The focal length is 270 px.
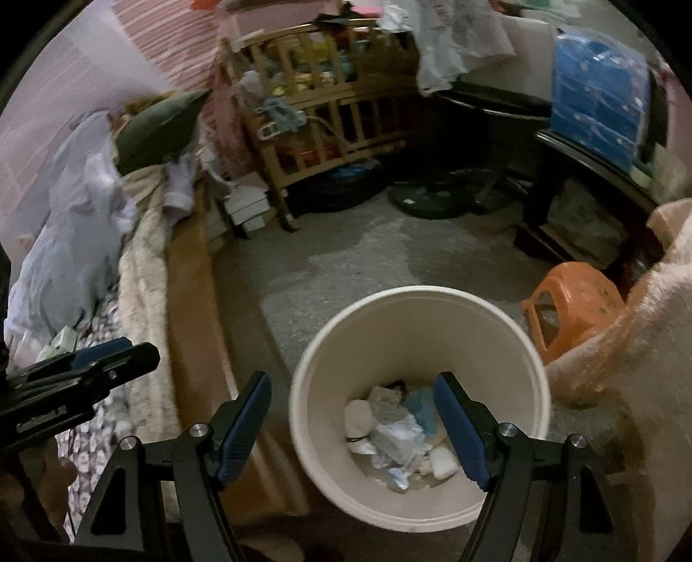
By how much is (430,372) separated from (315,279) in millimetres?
559

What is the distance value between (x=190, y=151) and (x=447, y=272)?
772 mm

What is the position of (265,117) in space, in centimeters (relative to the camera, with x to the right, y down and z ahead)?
(-27.9, -63.9, 70.3)

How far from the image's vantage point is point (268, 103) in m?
0.672

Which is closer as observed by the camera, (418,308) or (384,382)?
(418,308)

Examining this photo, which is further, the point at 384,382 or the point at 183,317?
the point at 384,382

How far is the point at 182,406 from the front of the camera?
0.178 m

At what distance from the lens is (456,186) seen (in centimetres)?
102.0

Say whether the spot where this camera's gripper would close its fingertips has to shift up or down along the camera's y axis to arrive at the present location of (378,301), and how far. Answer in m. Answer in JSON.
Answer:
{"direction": "up", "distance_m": 0.042}

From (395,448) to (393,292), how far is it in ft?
0.801

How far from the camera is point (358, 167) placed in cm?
100.2

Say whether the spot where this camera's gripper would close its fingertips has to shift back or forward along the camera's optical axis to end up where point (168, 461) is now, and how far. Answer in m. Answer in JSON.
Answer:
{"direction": "back", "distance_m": 0.072}

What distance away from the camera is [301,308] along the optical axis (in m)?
0.812

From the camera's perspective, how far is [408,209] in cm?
100.0

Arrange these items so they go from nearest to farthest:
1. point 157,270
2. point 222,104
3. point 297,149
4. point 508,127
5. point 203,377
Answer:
1. point 203,377
2. point 157,270
3. point 508,127
4. point 297,149
5. point 222,104

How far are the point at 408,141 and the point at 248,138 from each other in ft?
2.658

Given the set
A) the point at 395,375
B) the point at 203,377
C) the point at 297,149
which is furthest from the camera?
the point at 297,149

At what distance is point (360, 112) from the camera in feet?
2.760

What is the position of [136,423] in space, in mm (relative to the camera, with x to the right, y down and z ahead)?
(-171, 94, 148)

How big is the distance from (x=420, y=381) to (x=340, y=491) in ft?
0.955

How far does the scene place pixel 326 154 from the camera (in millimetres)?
931

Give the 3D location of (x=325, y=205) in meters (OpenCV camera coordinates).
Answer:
(-0.097, -0.428, 1.073)

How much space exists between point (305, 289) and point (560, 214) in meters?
0.866

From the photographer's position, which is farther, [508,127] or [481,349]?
[508,127]

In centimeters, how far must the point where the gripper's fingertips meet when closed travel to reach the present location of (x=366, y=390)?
30.7

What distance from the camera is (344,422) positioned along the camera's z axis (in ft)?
1.238

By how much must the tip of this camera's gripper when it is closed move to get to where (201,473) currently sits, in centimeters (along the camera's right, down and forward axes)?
(-4.0, 0.8, -7.7)
